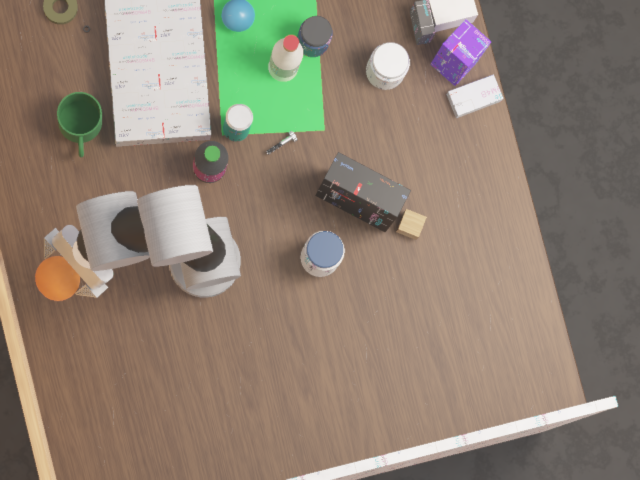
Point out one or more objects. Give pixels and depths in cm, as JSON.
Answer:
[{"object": "mug", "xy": [79, 118], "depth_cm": 493.5}]

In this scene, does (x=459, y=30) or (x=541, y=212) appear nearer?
(x=459, y=30)

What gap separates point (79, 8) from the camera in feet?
16.302

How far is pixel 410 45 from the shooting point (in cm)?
501.4

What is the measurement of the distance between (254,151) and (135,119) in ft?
0.822

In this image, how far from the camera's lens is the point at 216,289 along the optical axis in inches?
192.13

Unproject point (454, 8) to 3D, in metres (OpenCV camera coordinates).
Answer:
(0.269, -0.463, 4.956)

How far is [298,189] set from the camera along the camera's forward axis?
4.956 metres

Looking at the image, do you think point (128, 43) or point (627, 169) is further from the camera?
point (627, 169)

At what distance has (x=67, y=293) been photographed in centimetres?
456.0

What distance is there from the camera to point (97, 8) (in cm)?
497.2

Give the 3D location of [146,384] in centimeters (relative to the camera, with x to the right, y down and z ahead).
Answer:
(-34.1, 28.4, 487.9)

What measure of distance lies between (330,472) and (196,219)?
0.664 m

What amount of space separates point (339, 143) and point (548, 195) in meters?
0.813

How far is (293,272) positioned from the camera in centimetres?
493.2

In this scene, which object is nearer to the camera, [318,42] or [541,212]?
[318,42]

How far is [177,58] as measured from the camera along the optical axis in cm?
491.2

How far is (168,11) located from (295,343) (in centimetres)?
70.6
